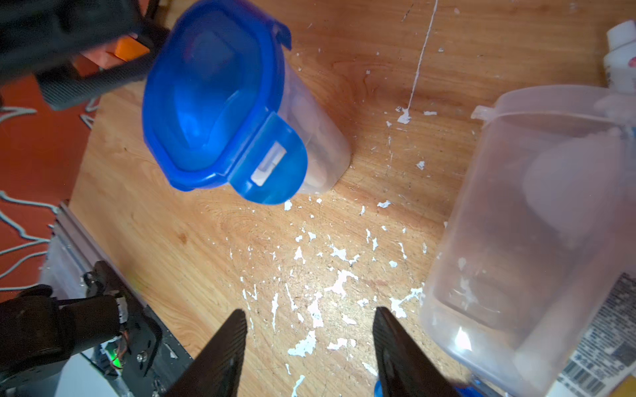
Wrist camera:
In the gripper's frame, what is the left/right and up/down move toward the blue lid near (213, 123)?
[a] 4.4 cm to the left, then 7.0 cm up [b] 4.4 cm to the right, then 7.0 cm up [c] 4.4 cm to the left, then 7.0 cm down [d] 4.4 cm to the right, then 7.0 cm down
a

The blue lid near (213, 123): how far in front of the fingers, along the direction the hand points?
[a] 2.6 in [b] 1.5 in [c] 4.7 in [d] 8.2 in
b

